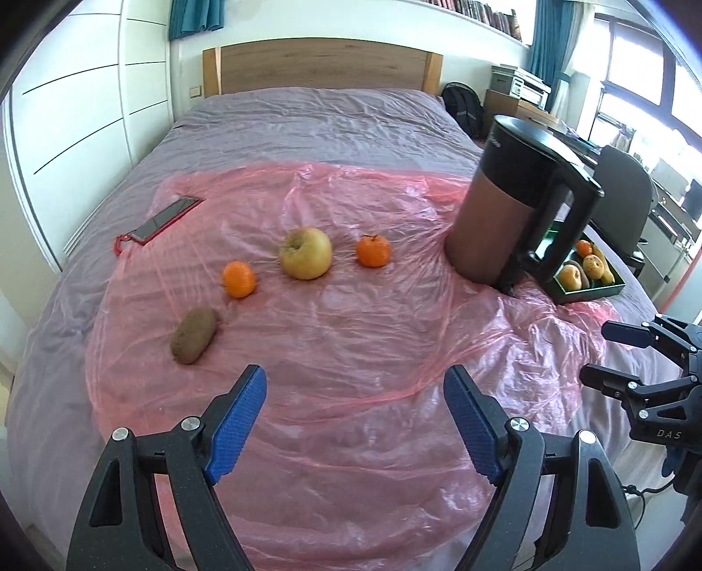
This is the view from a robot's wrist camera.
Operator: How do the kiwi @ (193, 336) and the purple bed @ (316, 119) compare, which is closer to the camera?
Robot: The kiwi.
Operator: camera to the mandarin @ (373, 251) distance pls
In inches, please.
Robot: 14 in.
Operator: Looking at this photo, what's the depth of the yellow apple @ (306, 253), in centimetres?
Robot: 32 cm.
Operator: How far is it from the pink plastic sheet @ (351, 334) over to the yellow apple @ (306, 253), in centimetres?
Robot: 11 cm.
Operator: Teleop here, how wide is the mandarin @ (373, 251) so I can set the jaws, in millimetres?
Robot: 49 mm.
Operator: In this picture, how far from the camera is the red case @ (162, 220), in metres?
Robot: 0.42 m.
